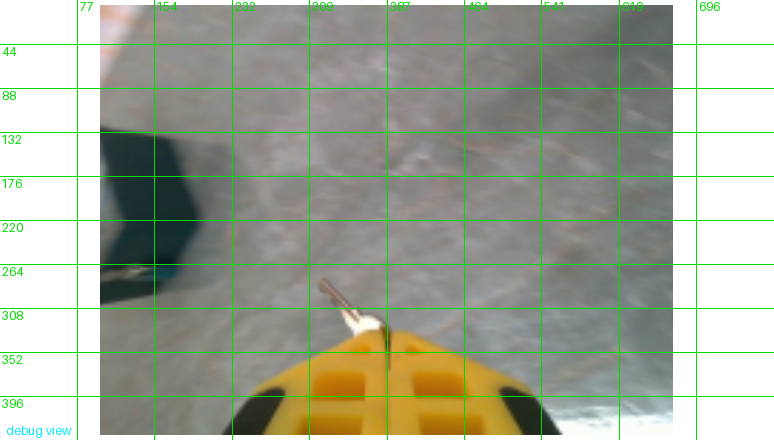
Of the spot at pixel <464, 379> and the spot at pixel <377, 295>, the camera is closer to the spot at pixel <464, 379>.
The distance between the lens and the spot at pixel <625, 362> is 15.1 cm.
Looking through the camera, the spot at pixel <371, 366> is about 7.2 cm away.
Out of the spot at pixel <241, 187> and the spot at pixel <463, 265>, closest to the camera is the spot at pixel <463, 265>.
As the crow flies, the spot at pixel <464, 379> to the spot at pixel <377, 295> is 16.3 cm.
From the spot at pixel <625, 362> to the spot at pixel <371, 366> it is 13.6 cm.
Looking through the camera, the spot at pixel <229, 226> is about 33.0 cm away.
